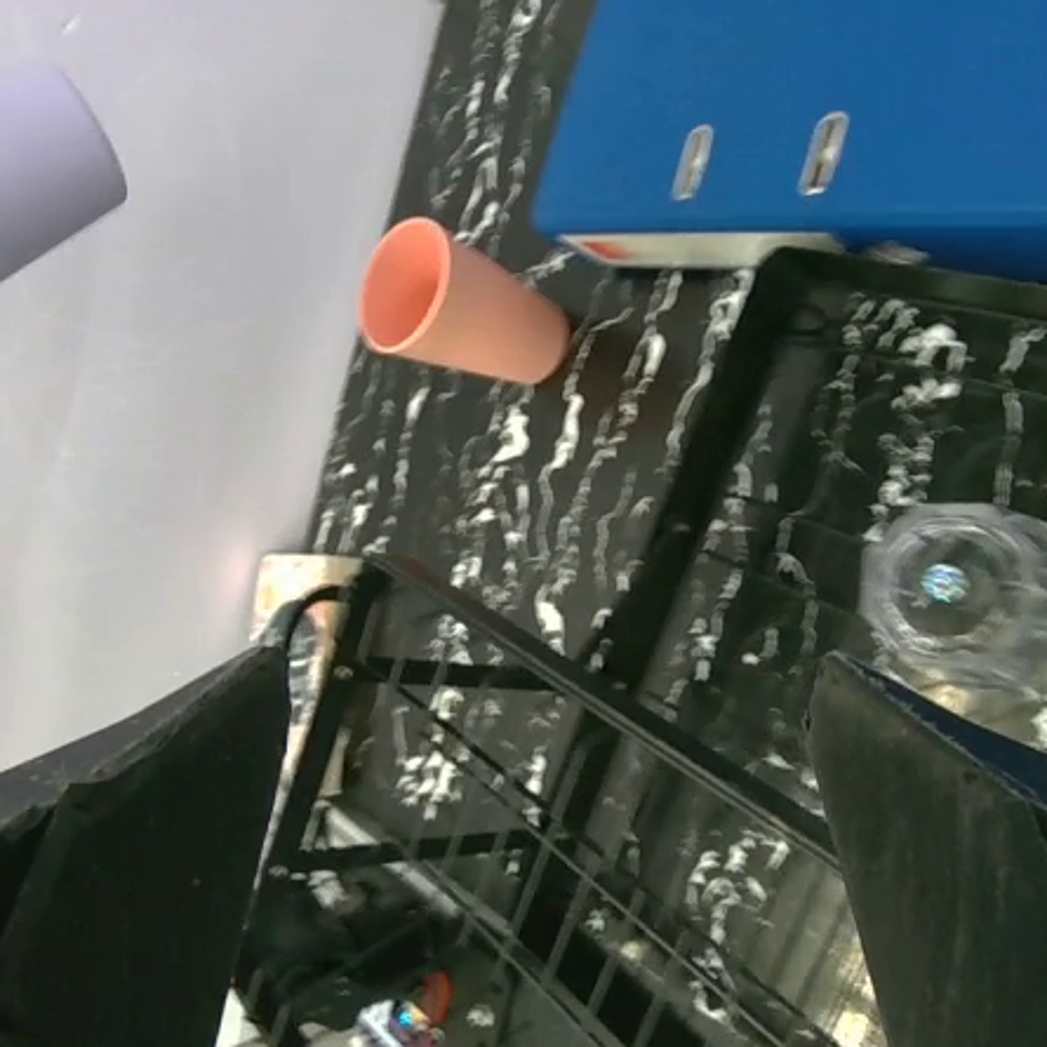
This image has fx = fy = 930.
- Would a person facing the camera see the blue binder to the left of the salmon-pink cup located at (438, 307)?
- Yes
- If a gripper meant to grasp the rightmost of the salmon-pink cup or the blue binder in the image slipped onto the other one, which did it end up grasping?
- The salmon-pink cup
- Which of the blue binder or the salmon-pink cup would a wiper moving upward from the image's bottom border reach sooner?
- The salmon-pink cup
